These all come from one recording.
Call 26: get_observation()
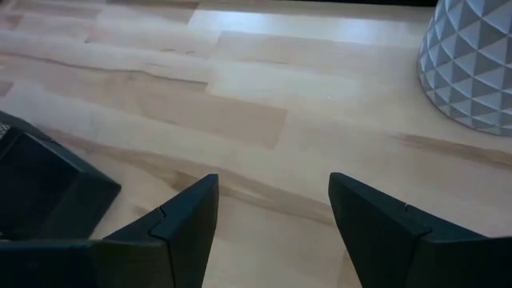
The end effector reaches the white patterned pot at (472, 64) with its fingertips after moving 13 cm to the right, 5 cm up and 7 cm forward.
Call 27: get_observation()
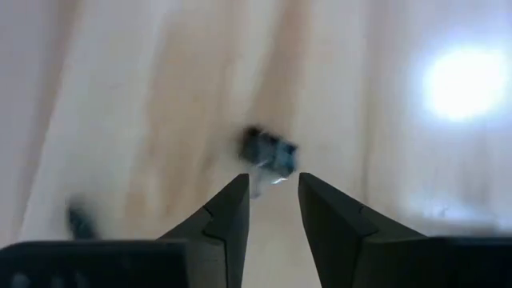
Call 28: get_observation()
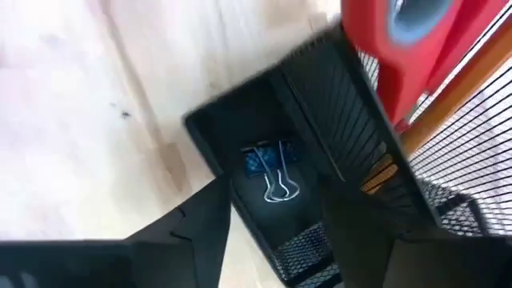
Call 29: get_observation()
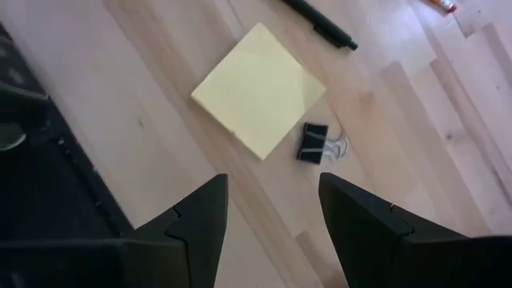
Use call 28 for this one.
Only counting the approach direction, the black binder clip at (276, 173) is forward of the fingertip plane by 5 cm.
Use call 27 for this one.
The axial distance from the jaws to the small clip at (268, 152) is 5 cm.
